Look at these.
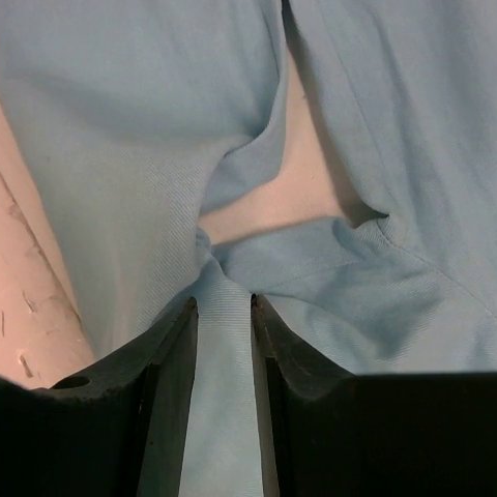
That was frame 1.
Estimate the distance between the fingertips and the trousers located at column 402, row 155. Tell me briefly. roughly 15.9 cm
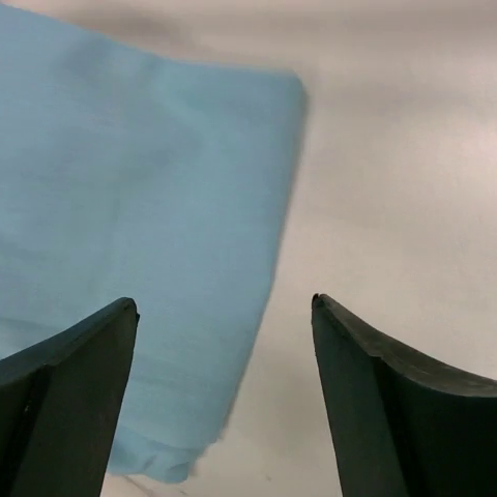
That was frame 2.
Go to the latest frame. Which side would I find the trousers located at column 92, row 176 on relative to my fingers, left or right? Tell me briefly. Left, I think.
